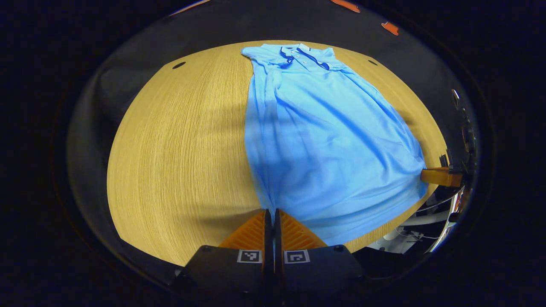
> How far from the camera would you say the point at 300,245 is? Tell me briefly.
The point at 300,245 sits 77 mm from the camera.
> Can you measure the light blue polo shirt at pixel 324,132 to the point at 236,247? Use a full sentence.
The point at 236,247 lies at a distance from the light blue polo shirt at pixel 324,132 of about 158 mm.
> Distance of the point at 236,247 from the lens? Use a full sentence.
By my estimate, the point at 236,247 is 75 mm from the camera.
> So how far is the point at 300,245 from the point at 294,118? Use a full sentence.
The segment joining the point at 300,245 and the point at 294,118 has a length of 149 mm.
> How far off is the point at 294,118 from whoever took this picture? Use a full sentence.
In camera coordinates, the point at 294,118 has a depth of 157 mm.
> What distance separates the point at 335,189 from the camera? Use a full sentence.
In this image, the depth of the point at 335,189 is roughly 127 mm.
> Along the viewing direction, how far away is the point at 278,117? Use a full sentence.
The camera sees the point at 278,117 at a depth of 159 mm.
> which one closer to camera, the light blue polo shirt at pixel 324,132 or the point at 296,242? Use a full sentence.
When the light blue polo shirt at pixel 324,132 and the point at 296,242 are compared by distance to the camera, the closer is the point at 296,242.
